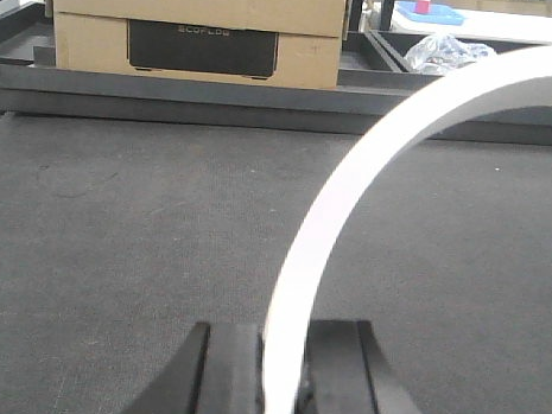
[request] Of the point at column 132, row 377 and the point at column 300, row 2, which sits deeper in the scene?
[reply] point at column 300, row 2
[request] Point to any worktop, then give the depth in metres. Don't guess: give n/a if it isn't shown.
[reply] column 83, row 267, 0.620 m
